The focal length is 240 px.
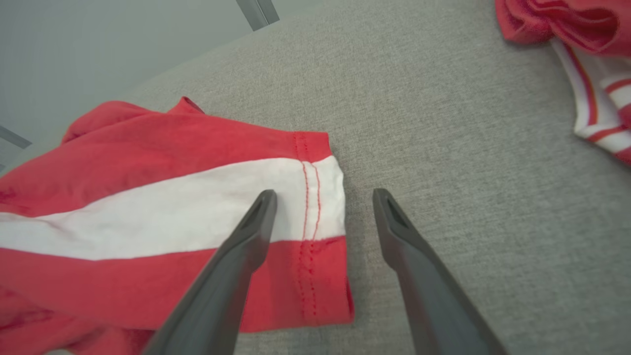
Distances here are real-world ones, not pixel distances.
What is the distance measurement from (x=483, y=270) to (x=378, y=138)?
0.079 meters

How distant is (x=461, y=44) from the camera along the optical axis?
15.5 centimetres

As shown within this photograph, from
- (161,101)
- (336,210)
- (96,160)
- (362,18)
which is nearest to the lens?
(336,210)

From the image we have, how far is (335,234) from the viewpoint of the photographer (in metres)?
0.098

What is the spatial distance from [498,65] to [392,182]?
3.82 inches

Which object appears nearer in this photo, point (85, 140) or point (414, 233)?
point (414, 233)

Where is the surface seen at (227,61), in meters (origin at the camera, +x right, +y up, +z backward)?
(-0.097, 0.127, -0.266)

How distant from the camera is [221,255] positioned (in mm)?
74

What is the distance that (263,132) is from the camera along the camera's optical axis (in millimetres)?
126

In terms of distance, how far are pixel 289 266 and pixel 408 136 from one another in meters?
0.091

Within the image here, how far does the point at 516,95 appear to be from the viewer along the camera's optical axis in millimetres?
123

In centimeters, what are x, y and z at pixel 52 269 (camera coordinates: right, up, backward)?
(-13.7, -4.8, -11.9)

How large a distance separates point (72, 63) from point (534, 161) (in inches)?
38.56

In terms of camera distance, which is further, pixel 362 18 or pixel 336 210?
pixel 362 18

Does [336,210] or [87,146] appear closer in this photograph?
[336,210]

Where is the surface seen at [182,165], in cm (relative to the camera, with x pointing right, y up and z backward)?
(-6.9, 0.6, -12.5)

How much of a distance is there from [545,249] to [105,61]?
3.022 feet

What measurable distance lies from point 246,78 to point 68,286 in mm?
191

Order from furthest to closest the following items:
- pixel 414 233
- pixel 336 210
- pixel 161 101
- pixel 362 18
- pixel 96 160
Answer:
pixel 161 101 > pixel 362 18 > pixel 96 160 > pixel 336 210 > pixel 414 233

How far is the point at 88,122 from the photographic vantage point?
0.465 ft

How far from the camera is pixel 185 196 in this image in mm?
121

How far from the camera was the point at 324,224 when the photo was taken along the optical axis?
0.329 feet

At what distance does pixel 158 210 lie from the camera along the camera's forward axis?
0.123m
